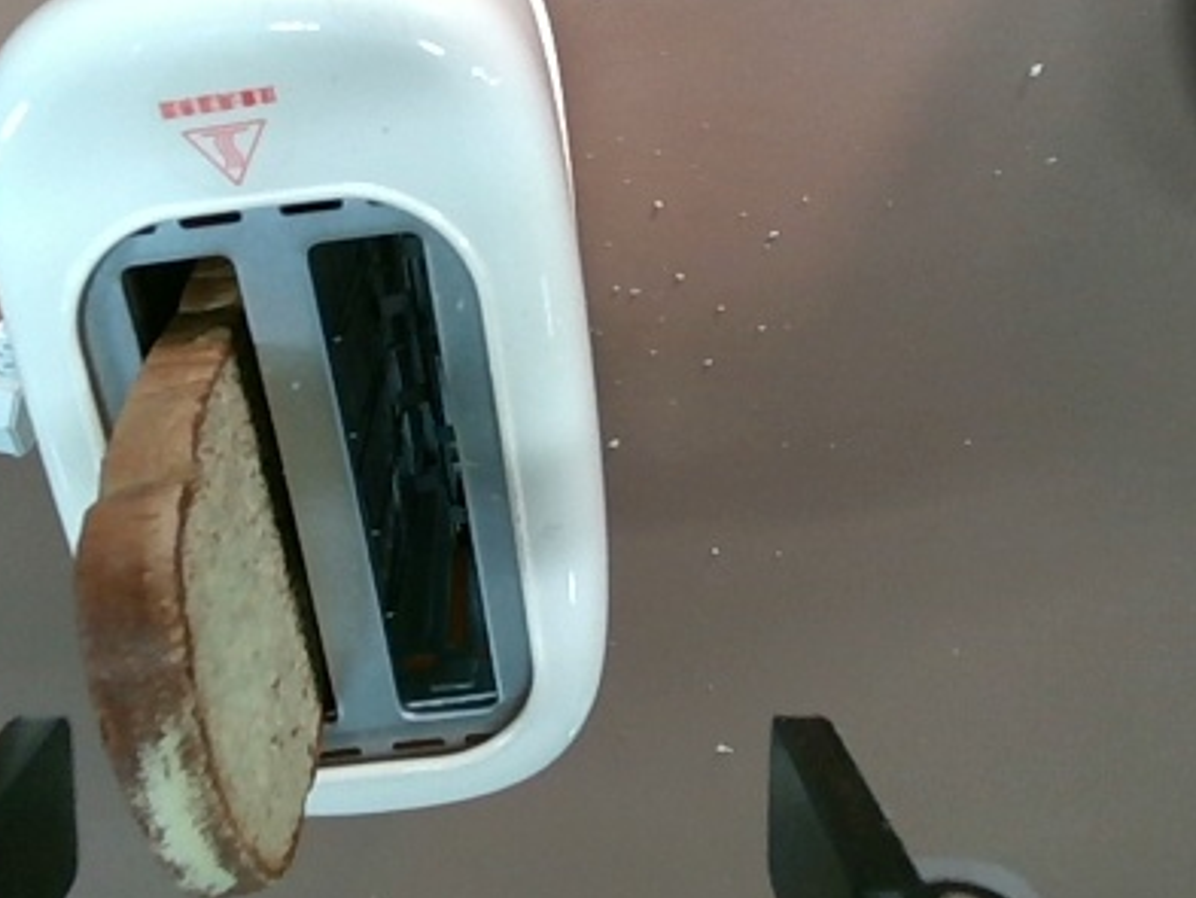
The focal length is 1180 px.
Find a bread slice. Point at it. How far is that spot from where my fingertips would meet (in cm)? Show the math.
Where the fingertips would meet: pixel (425, 741), depth ≈ 16.4 cm
Bread slice: pixel (190, 604), depth ≈ 21.5 cm
Forward = object depth - fingertip depth = 21.5 - 16.4 = 5.1 cm
Right of the fingertips ≈ -4.6 cm
Down from the fingertips ≈ -0.6 cm
Distance = sqrt(forward^2 + right^2 + down^2) = sqrt(5.1^2 + (-4.6)^2 + (-0.6)^2) = 6.9 cm
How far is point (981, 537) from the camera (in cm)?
46.8
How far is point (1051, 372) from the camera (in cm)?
44.1
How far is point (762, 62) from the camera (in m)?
0.398
